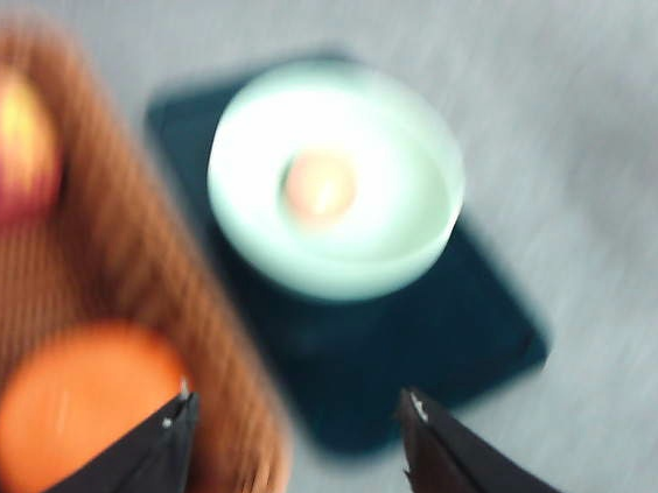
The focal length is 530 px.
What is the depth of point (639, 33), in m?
0.486
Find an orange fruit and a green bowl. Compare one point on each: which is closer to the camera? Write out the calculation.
Orange fruit: pixel (97, 379), depth ~ 20.7 cm
Green bowl: pixel (336, 105), depth ~ 33.1 cm
Depths: 20.7 < 33.1
Closer to the camera: orange fruit
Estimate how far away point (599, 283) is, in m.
0.362
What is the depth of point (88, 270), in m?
0.289
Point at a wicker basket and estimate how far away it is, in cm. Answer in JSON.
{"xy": [113, 255], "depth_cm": 27.7}
